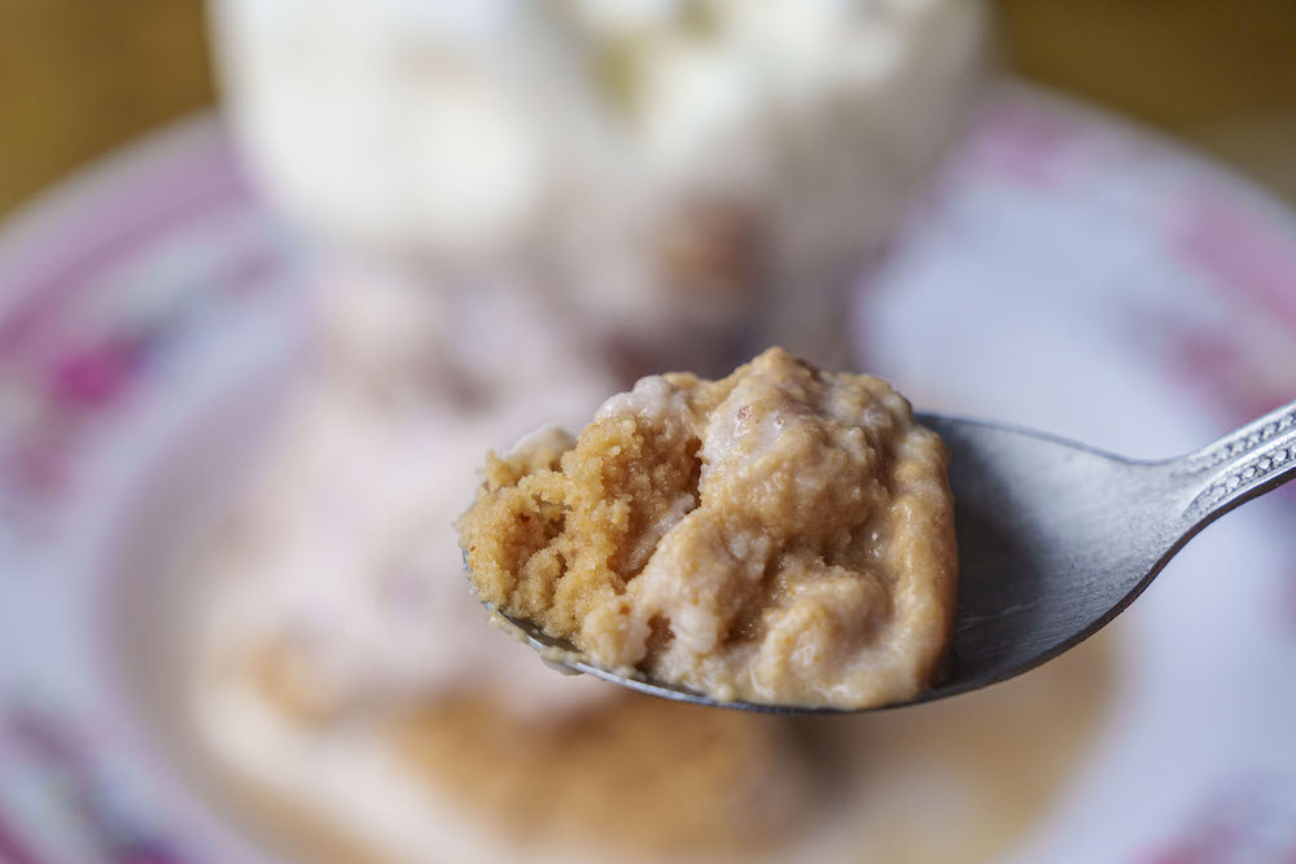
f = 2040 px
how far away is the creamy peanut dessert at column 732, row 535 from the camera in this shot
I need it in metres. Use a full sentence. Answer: From the viewpoint of this photo, the creamy peanut dessert at column 732, row 535 is 0.166 m away.
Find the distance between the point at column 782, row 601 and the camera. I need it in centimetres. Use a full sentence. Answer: The estimated depth of the point at column 782, row 601 from the camera is 16.6 cm.
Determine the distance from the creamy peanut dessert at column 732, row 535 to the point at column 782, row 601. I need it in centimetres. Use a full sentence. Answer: The distance of the creamy peanut dessert at column 732, row 535 from the point at column 782, row 601 is about 0.7 cm.
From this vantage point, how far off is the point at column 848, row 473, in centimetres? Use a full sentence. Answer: Seen from the camera, the point at column 848, row 473 lies at a depth of 16.6 cm.
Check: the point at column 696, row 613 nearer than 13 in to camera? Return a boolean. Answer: true
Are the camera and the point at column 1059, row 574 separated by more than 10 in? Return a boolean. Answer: false
